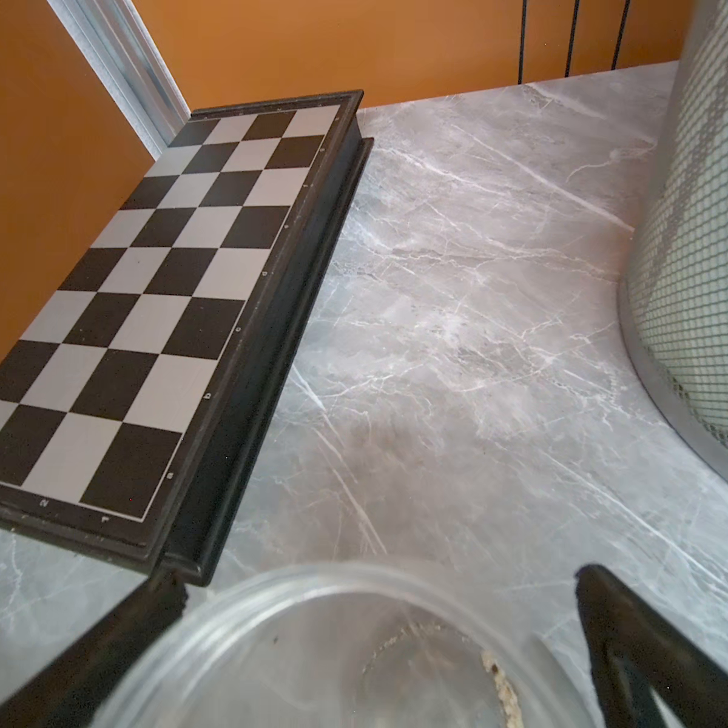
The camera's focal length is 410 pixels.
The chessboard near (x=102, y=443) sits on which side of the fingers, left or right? Looks like left.
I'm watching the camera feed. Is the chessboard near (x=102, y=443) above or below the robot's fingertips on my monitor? The chessboard near (x=102, y=443) appears above the robot's fingertips in the image.
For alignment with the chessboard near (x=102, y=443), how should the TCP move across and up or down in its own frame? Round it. Move 13 centimeters to the left and 3 centimeters down.
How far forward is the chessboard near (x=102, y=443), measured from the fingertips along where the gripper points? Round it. Looks like 9 centimeters.
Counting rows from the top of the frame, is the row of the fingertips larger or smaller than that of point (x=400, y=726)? The row number is smaller for the fingertips.
